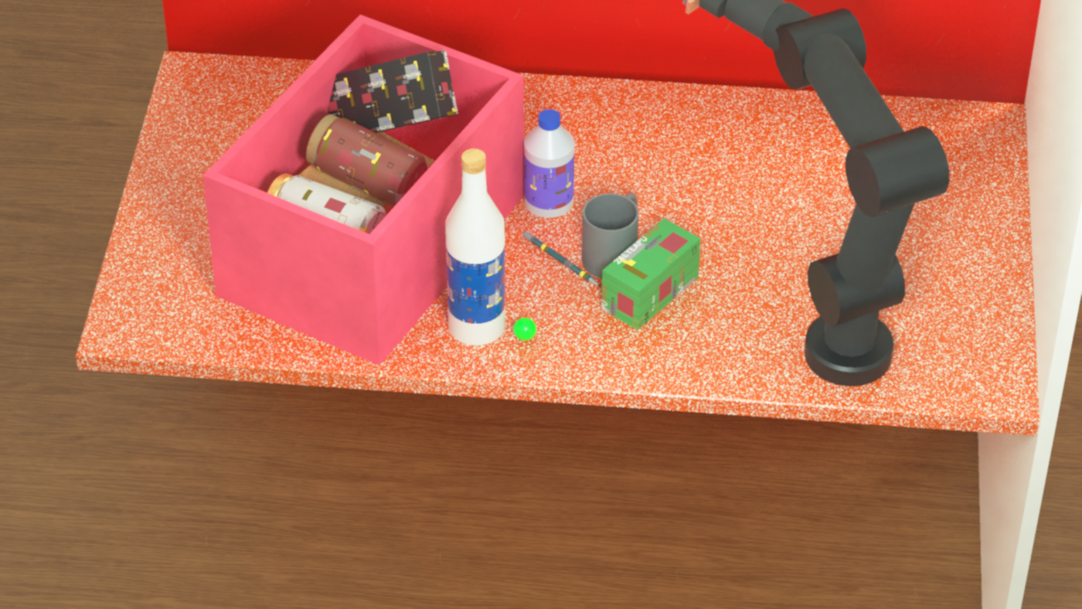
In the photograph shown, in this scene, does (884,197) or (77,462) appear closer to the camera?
(884,197)

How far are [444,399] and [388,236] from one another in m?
0.97

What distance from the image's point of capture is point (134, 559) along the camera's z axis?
4.32 meters

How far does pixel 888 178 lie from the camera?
339.1 cm

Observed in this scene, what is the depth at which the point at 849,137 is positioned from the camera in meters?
3.53

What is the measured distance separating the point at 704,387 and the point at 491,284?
310mm

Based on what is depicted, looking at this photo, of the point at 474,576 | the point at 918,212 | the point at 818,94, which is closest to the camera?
the point at 818,94

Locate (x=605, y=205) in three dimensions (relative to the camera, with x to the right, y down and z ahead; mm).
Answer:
(88, -134, 3855)

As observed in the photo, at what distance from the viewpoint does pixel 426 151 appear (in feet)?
13.11

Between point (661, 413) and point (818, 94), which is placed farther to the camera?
point (661, 413)

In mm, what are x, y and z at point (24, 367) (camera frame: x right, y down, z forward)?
(-838, 102, 4605)

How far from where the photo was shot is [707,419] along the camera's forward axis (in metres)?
4.53

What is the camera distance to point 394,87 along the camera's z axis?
382.3 centimetres

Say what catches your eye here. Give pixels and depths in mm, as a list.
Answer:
- bottle (549,167): 3873 mm

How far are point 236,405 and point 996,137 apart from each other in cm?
130.3

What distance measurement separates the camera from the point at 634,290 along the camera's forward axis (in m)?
3.74

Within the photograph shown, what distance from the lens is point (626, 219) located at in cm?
386.2

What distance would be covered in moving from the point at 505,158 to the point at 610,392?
1.239 ft
